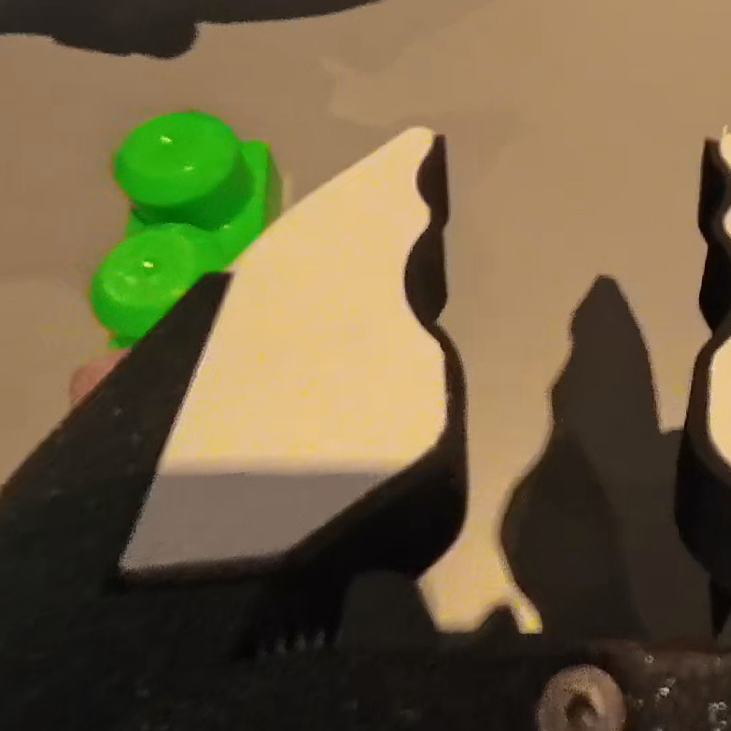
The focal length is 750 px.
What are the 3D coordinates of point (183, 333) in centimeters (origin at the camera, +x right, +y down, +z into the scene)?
(-1.9, -0.5, 9.3)

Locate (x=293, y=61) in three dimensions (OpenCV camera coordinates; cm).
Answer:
(-2.3, -9.7, 23.9)

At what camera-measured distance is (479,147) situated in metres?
0.219

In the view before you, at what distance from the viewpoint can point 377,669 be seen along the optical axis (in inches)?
2.35

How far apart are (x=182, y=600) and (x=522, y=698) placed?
2.9 cm

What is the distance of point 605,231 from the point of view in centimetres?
20.3

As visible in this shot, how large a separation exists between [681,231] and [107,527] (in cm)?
17.2

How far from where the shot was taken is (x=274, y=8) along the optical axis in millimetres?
247

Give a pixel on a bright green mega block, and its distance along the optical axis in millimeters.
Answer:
(182, 221), 190 millimeters

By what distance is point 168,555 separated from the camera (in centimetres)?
7.4

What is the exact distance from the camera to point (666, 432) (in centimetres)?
18.3

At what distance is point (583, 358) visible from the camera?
19.3cm

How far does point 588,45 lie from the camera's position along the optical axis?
0.743 feet
